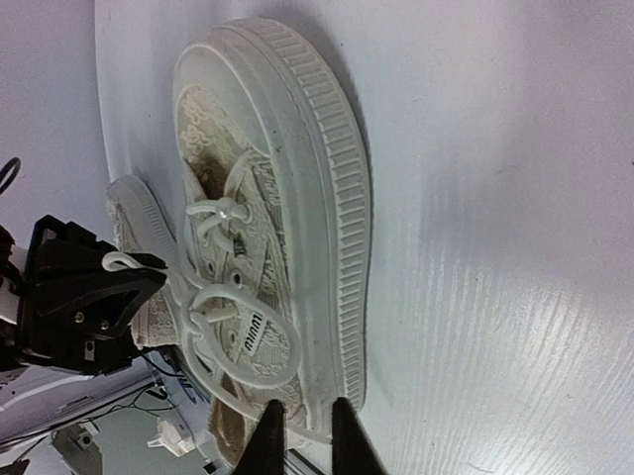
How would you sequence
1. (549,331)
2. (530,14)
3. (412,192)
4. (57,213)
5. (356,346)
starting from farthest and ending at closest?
(57,213) → (356,346) → (412,192) → (549,331) → (530,14)

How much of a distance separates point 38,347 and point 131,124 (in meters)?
0.342

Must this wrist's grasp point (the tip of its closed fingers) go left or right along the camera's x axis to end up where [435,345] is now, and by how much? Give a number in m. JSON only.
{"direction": "right", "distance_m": 0.055}

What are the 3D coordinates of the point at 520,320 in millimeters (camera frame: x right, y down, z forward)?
(80, 31, 110)

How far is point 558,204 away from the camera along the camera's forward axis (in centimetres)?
9.0

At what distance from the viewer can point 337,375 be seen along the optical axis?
173 mm

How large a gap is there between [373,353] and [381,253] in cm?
6.1

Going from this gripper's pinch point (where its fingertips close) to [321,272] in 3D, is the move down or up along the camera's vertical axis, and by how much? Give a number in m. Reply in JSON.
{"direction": "up", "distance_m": 0.037}

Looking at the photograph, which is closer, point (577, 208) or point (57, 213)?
point (577, 208)

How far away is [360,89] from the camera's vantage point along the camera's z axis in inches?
5.29

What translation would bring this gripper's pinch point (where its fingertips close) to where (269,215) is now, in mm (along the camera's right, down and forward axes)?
(-18, -60, 37)

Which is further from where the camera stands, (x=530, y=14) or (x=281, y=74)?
(x=281, y=74)

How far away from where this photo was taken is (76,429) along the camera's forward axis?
0.724m

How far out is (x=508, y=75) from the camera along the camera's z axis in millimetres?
89

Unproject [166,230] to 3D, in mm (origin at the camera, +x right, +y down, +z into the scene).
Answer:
(-163, -9, 367)

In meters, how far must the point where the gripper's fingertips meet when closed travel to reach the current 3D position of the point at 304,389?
0.070

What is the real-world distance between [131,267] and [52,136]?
57.5 cm

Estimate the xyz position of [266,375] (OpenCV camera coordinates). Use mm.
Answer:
(-20, 64, 150)

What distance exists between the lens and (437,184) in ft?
0.403

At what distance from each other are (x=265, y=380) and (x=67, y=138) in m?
0.654

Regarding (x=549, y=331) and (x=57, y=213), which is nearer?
(x=549, y=331)

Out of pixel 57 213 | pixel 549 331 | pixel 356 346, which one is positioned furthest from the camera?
pixel 57 213

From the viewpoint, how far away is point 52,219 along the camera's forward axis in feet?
0.627

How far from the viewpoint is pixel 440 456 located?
160 mm

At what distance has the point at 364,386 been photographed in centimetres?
19.0

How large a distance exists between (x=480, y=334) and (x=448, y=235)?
45mm
